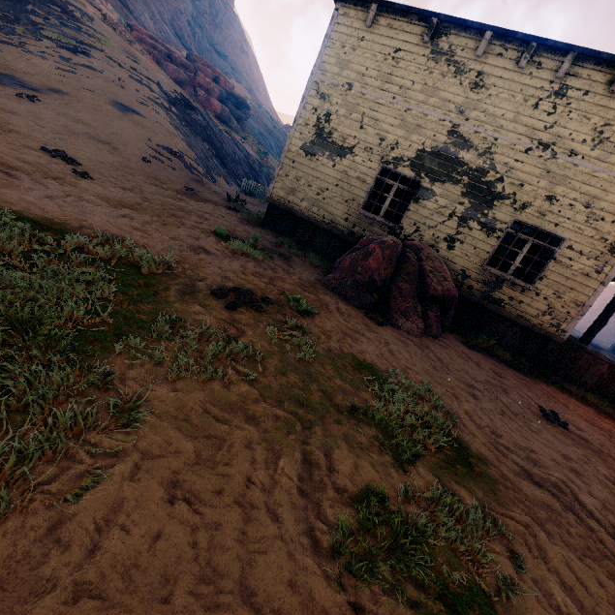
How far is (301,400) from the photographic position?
2.79 m

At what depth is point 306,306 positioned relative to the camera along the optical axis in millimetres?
4863

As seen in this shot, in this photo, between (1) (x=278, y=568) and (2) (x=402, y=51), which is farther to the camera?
(2) (x=402, y=51)

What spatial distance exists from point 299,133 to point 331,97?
55.8 inches

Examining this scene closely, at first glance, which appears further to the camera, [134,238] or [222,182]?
[222,182]

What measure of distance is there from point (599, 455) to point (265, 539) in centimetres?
561

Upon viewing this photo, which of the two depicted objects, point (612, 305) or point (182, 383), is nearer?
point (182, 383)

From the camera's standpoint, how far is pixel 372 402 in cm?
325

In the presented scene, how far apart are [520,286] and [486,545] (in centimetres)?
819

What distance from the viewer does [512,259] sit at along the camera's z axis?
16908mm

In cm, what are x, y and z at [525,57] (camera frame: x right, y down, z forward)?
(543, -623, 772)

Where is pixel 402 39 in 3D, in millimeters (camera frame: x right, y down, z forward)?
(2679, -7587, 8752)

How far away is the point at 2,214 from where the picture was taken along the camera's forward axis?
3615 millimetres

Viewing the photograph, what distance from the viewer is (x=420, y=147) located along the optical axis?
8998mm

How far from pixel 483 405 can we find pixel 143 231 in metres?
6.06

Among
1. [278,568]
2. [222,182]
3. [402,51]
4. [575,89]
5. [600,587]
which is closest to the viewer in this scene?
[278,568]

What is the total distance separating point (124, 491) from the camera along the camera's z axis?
1.50 m

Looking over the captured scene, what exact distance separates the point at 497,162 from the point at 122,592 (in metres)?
10.5

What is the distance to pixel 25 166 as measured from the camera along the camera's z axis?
5684 millimetres

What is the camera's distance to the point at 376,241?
690 cm

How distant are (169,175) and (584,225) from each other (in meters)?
13.3

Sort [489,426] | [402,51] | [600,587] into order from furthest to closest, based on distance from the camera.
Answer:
[402,51]
[489,426]
[600,587]

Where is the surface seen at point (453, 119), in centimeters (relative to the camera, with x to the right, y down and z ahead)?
(405, -520, 857)
